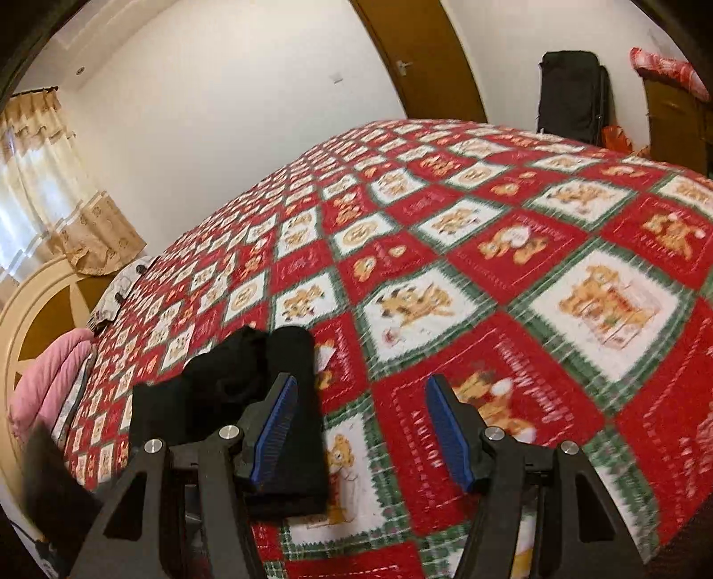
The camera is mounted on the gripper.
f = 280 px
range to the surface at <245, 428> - 7.7 centimetres
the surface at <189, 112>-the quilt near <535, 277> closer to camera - the quilt near <535, 277>
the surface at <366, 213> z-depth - 41.5 centimetres
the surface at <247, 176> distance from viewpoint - 193.9 centimetres
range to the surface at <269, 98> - 163.8 centimetres
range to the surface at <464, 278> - 19.6 centimetres
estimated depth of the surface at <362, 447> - 13.8 centimetres
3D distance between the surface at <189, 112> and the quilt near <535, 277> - 252.0 centimetres
